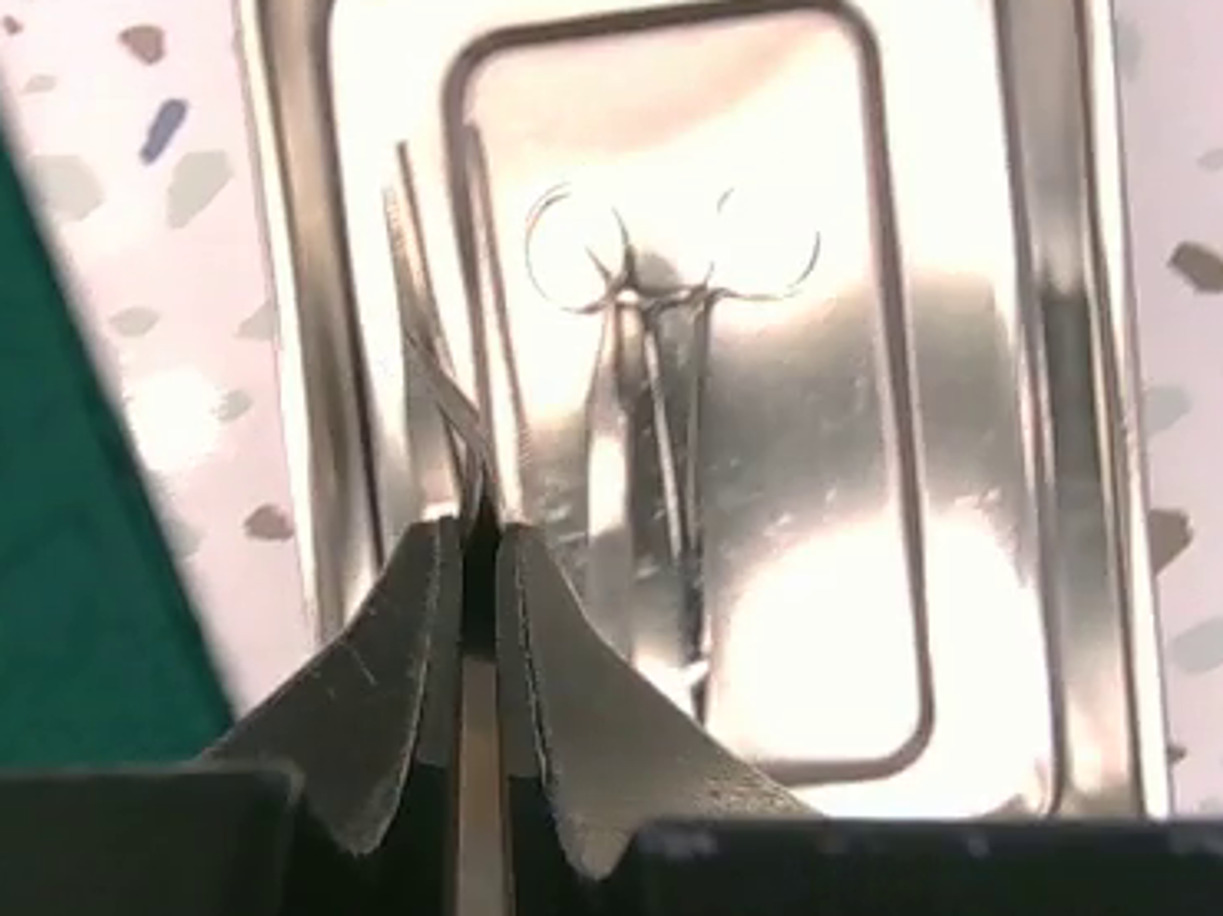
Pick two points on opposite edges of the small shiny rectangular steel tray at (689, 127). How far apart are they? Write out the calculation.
Actual span ≈ 16.0 cm
Edge pixels: (280, 333), (1124, 271)
Span in pixels = √((1124 - 280)² + (333 - 271)²) = 846 px
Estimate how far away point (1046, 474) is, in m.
0.279
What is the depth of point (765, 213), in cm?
28.1
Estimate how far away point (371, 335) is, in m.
0.292
